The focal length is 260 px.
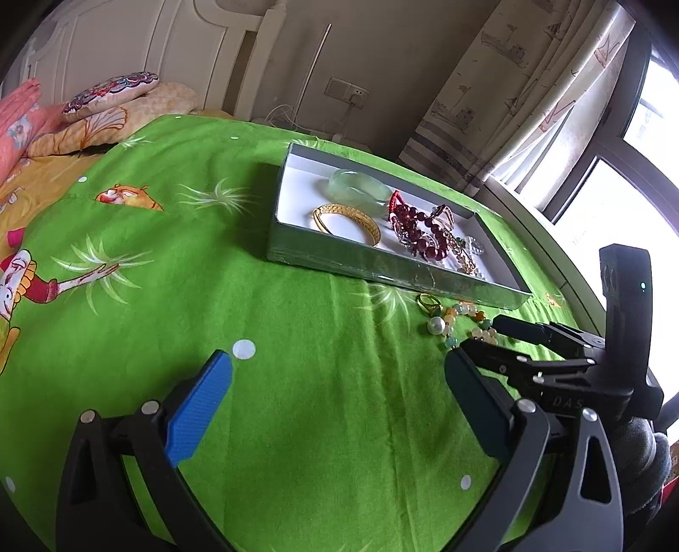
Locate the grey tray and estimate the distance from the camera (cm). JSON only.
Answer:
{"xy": [381, 265], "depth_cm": 18.6}

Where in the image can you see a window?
(628,161)

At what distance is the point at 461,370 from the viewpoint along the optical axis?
0.09 meters

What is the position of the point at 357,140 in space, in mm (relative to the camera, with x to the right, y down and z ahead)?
(83, -606, 1028)

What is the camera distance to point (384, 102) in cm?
91.0

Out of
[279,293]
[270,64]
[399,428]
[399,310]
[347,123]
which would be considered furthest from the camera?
[347,123]

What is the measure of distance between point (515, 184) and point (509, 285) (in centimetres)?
66.7

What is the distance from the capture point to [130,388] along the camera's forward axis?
0.284 ft

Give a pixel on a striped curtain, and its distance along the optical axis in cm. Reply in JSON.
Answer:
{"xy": [509, 98], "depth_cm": 54.6}

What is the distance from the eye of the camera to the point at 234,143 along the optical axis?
0.28 metres

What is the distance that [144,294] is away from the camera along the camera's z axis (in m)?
0.12

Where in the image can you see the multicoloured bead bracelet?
(464, 320)

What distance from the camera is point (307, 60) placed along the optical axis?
2.418 ft

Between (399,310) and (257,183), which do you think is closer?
(399,310)

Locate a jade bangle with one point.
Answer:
[359, 188]

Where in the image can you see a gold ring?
(427,300)

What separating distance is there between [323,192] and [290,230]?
4.96 inches

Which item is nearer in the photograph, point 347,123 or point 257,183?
point 257,183

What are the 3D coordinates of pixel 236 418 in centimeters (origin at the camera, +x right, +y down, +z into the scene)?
(-4.7, 6.4, 10.2)

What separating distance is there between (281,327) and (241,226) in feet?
0.29

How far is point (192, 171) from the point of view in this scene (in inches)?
8.41

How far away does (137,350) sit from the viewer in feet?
0.33

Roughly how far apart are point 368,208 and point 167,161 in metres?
0.22
